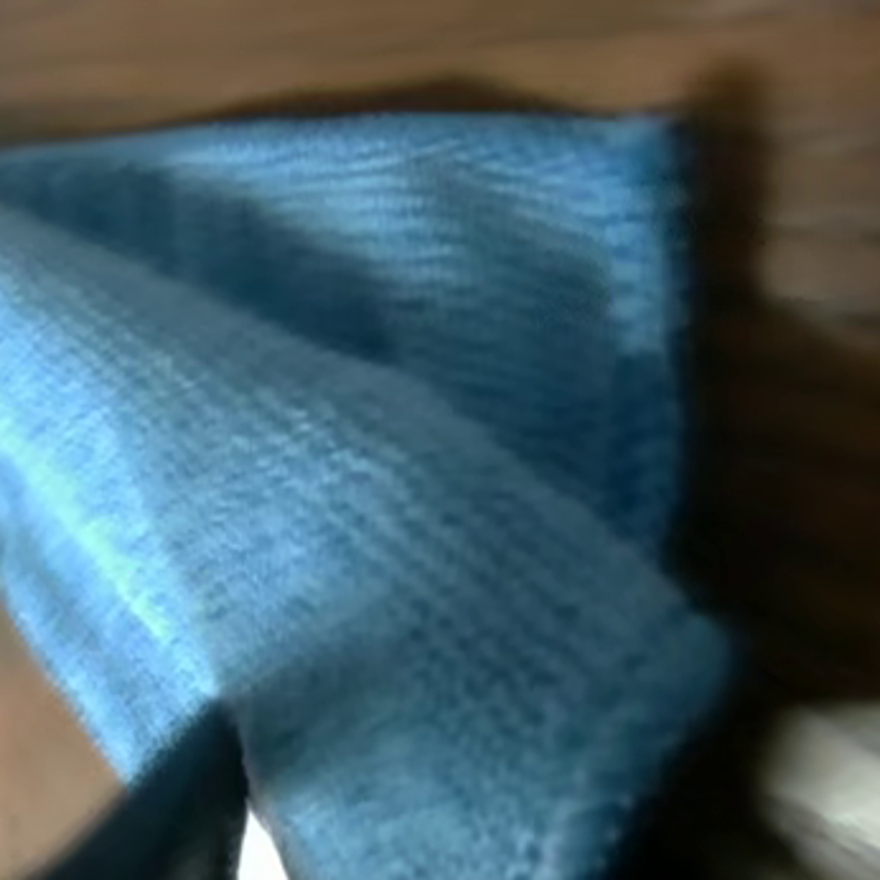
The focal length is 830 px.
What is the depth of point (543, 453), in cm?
7.4
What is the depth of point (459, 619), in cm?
6.5
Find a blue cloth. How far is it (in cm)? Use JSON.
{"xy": [278, 390], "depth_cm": 7.8}
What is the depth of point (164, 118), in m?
0.115
